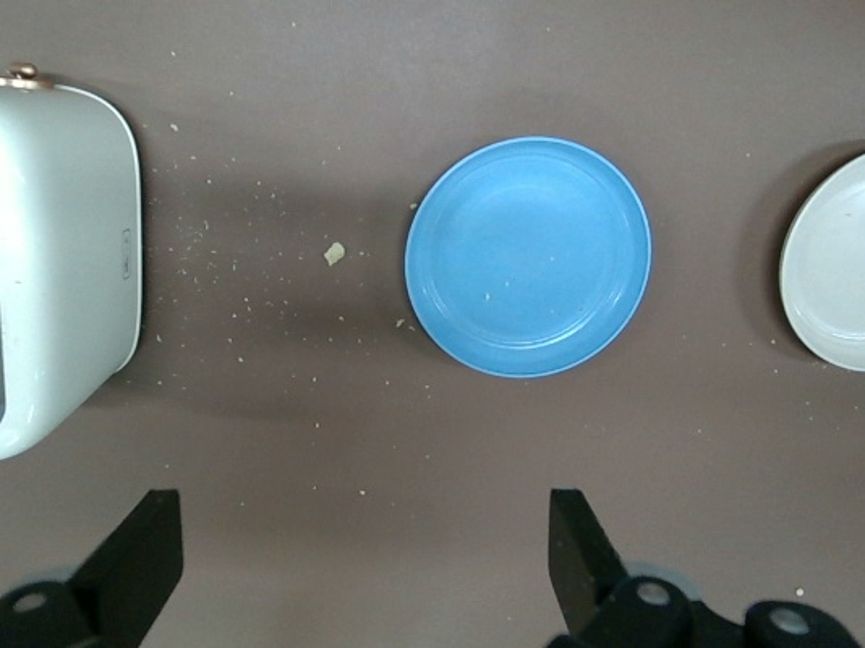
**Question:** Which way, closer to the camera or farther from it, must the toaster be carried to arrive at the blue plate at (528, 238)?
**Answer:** farther

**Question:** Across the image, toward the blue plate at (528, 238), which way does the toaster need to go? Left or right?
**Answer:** right

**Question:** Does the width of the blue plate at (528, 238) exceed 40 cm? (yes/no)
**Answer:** no

